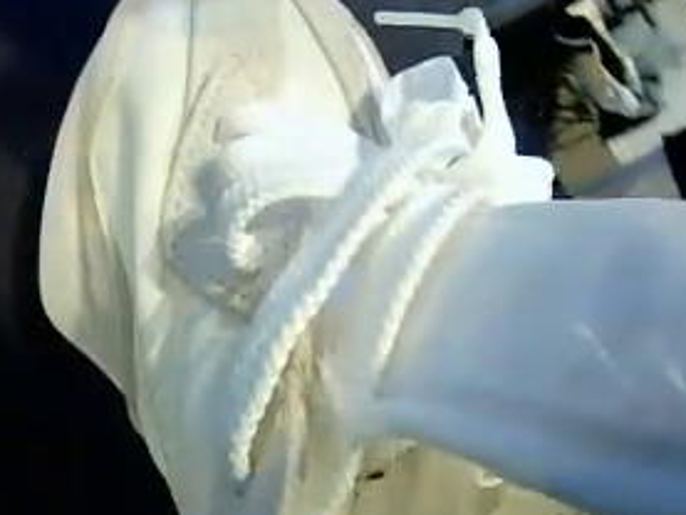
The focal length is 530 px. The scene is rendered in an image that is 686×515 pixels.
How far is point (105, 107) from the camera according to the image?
10.1cm

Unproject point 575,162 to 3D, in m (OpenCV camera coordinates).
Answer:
(1.066, -0.447, 2.186)

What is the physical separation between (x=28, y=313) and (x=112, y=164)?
4.22 inches

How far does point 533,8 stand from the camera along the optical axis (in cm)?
70.9

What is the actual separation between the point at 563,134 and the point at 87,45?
233.8 centimetres

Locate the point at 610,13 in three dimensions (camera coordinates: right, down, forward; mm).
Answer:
(1269, -1116, 1978)

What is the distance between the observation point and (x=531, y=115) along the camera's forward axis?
215.3 cm

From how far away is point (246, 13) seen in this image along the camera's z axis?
0.109 metres

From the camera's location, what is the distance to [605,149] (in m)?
2.095

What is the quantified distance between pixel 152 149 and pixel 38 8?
0.181 m

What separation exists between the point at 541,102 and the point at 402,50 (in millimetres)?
2180

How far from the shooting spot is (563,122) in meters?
2.204

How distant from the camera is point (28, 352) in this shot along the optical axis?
164 mm

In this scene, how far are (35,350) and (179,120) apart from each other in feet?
0.404

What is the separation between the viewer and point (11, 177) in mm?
176

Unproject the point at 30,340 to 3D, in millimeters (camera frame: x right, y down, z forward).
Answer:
(-114, 29, 166)

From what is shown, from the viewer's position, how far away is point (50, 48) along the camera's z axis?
0.657ft
